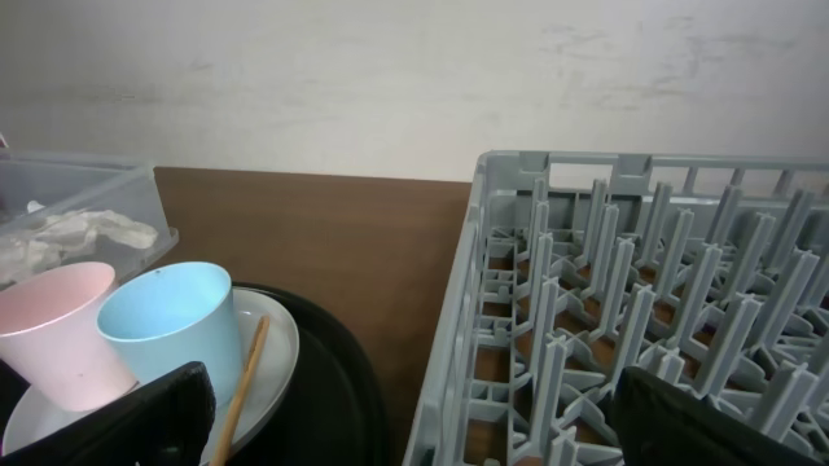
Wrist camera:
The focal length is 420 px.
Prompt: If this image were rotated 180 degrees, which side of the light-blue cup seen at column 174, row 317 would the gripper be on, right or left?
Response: left

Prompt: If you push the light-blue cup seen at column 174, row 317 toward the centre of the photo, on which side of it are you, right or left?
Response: left

